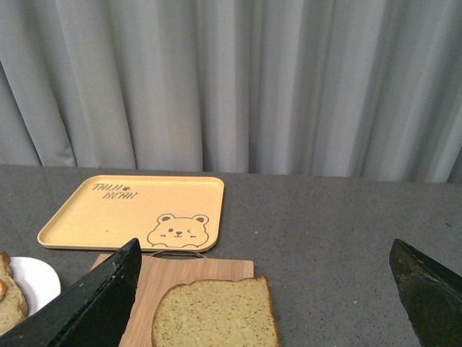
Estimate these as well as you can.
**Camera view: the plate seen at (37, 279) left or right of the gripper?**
left

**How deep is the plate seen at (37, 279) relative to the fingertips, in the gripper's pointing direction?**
21.1 centimeters

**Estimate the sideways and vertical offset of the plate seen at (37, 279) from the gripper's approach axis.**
left: 27.9 centimeters; down: 25.7 centimeters

